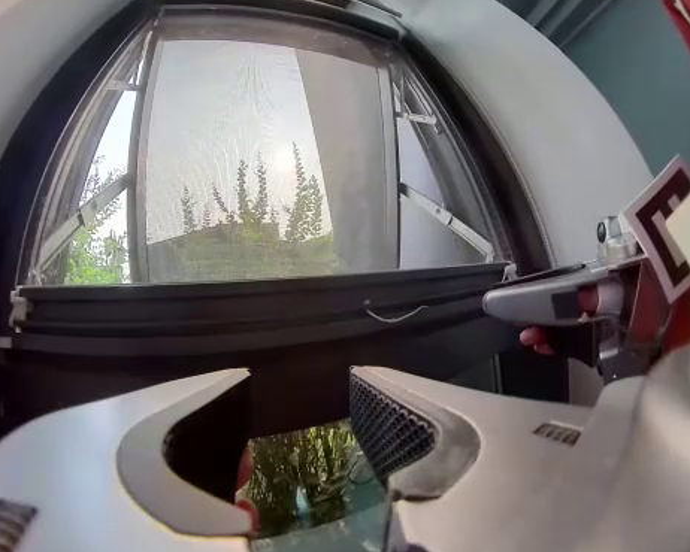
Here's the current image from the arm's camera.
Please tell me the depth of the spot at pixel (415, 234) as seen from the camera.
60.0 centimetres
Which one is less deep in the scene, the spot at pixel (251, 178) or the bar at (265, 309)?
the bar at (265, 309)
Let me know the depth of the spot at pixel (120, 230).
31.7 centimetres
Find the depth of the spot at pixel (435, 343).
25.2 centimetres
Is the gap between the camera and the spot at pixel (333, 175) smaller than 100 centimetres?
yes
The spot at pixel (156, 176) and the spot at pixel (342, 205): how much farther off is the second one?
21.9 centimetres
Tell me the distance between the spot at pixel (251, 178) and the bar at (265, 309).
41.3 centimetres
